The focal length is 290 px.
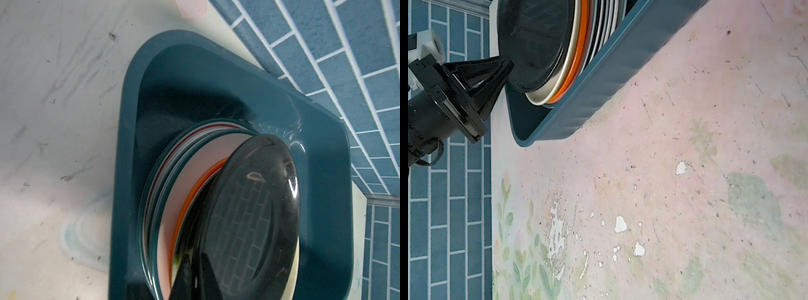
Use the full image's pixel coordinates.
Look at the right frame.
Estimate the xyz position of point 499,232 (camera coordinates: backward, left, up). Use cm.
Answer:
(-64.4, 25.1, -18.1)

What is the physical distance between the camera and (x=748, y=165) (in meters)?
0.216

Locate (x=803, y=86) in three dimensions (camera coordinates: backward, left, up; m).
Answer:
(-0.192, -0.122, 0.037)

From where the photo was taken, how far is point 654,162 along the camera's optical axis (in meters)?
0.285

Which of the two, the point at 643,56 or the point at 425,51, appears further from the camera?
the point at 425,51

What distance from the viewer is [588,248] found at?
36.5cm

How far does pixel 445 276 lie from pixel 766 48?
0.767 metres

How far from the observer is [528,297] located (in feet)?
1.669

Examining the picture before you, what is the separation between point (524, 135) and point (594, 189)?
111 mm

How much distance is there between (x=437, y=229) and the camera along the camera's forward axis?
0.666 metres

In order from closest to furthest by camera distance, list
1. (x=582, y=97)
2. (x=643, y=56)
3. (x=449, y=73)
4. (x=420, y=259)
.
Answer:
(x=643, y=56) → (x=582, y=97) → (x=449, y=73) → (x=420, y=259)

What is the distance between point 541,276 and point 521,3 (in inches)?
14.86

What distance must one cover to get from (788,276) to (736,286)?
3.8cm

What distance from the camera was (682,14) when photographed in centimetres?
24.0

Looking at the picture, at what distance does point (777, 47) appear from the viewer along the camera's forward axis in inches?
8.06

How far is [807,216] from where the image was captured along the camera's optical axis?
18.6 cm

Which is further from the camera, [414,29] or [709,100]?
[414,29]

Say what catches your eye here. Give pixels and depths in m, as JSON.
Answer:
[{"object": "black plate", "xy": [535, 19], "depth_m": 0.332}]
